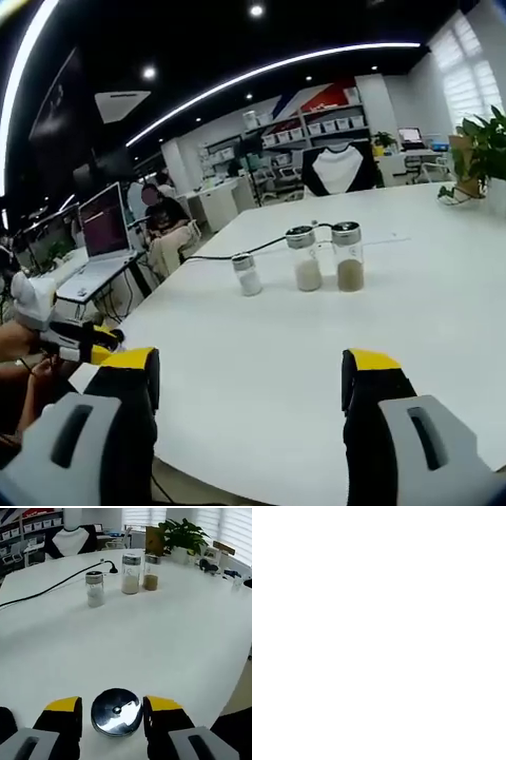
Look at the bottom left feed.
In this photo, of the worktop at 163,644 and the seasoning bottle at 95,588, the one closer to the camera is the worktop.
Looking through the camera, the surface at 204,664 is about 10 in away.
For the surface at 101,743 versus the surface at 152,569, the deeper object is the surface at 152,569.
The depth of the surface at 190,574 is 29 in.
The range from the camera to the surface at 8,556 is 99 in.
